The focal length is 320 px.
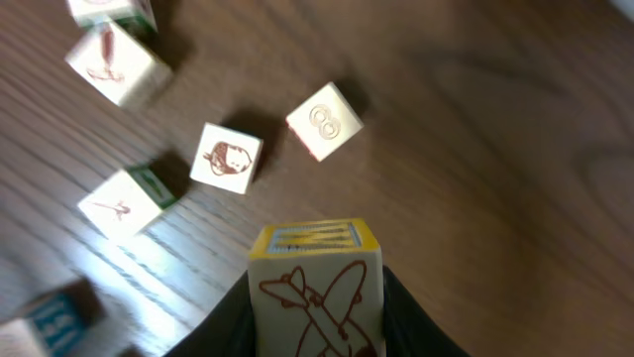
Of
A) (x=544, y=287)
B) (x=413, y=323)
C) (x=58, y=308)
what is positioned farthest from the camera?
(x=544, y=287)

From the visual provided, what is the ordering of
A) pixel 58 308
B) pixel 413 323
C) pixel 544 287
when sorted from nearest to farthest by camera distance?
pixel 413 323 < pixel 58 308 < pixel 544 287

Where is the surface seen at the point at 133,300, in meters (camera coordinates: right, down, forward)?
(-0.115, 0.079, 0.203)

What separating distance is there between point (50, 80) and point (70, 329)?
0.483ft

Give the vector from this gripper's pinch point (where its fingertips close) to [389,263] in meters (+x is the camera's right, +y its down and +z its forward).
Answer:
(0.051, 0.023, 0.122)

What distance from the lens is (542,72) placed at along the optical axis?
8.32 inches

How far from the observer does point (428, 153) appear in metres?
0.211

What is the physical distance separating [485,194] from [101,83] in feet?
0.782

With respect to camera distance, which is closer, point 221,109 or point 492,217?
point 221,109

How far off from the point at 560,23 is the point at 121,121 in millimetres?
284

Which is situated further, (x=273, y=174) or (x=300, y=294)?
(x=273, y=174)

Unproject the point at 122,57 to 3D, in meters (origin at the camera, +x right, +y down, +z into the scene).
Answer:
(-0.095, -0.060, 0.158)

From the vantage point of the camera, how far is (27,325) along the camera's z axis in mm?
170

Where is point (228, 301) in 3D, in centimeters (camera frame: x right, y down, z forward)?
(-1.9, 2.8, 7.2)

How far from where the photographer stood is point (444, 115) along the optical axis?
0.209 meters

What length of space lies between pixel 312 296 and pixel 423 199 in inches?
6.27

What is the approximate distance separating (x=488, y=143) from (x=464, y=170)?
0.024 meters

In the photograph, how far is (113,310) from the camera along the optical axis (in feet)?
0.666

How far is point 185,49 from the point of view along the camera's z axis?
0.618 feet

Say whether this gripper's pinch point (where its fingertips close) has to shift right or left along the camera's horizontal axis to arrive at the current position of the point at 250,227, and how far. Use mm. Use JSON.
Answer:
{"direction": "left", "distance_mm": 41}

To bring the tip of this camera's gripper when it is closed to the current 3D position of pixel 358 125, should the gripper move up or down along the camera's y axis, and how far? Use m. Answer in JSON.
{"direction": "up", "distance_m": 0.063}

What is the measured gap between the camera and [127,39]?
0.158m

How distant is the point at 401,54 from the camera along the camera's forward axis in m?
0.201

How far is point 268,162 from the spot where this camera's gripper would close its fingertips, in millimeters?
119

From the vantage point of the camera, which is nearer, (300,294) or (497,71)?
(300,294)

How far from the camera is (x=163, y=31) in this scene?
186mm

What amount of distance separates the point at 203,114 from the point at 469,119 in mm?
170
